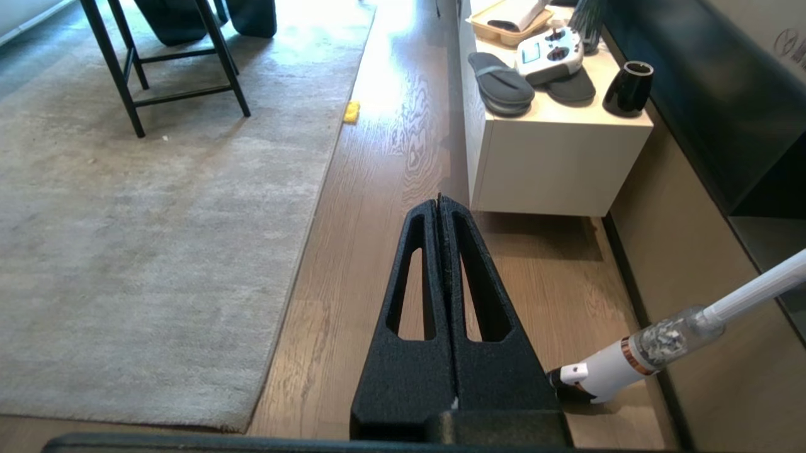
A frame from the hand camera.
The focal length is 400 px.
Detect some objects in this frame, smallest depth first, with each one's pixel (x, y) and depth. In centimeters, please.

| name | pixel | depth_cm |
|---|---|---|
| white handheld vacuum cleaner | [596, 379] | 78.0 |
| black cup | [628, 93] | 91.4 |
| gray slipper | [502, 90] | 92.8 |
| gray slipper | [576, 89] | 96.7 |
| white game controller | [556, 53] | 98.5 |
| white cabinet | [555, 158] | 99.2 |
| gray rug | [149, 279] | 109.3 |
| wooden tray | [478, 21] | 117.8 |
| yellow block | [351, 116] | 162.8 |

